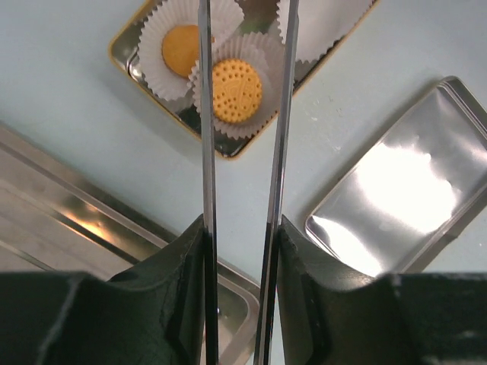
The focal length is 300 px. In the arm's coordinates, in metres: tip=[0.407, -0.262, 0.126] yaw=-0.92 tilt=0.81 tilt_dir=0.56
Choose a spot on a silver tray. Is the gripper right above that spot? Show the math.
Silver tray: at (412, 194)
Going straight down, the gripper lands at: (232, 195)
Gap right in the picture ≈ 0.170 m
Gap up in the picture ≈ -0.001 m
Picture right, in the arm's axes = (cos(yaw), sin(yaw)) = (cos(-0.92), sin(-0.92)) = (0.606, -0.796)
Picture up, in the arm's axes = (-sin(yaw), cos(yaw)) = (0.796, 0.606)
Move = gap right · picture right + gap up · picture up = 0.170 · (0.606, -0.796) + (-0.001) · (0.796, 0.606) = (0.102, -0.136) m
Goal = tip + move = (0.407, -0.262) + (0.102, -0.136) = (0.509, -0.398) m
Length of the move = √(0.102² + (-0.136)²) = 0.170 m
Lined up (within 0.02 m)? 0.170 ≥ 0.02, so no
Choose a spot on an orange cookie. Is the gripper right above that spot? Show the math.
Orange cookie: at (237, 85)
Going straight down, the gripper lands at: (232, 195)
Gap right in the picture ≈ 0.004 m
Gap up in the picture ≈ 0.090 m
Picture right, in the arm's axes = (cos(yaw), sin(yaw)) = (cos(-0.92), sin(-0.92)) = (0.606, -0.796)
Picture up, in the arm's axes = (-sin(yaw), cos(yaw)) = (0.796, 0.606)
Move = gap right · picture right + gap up · picture up = 0.004 · (0.606, -0.796) + 0.090 · (0.796, 0.606) = (0.074, 0.051) m
Goal = tip + move = (0.407, -0.262) + (0.074, 0.051) = (0.481, -0.211) m
Length of the move = √(0.074² + 0.051²) = 0.090 m
Lined up (within 0.02 m)? 0.090 ≥ 0.02, so no
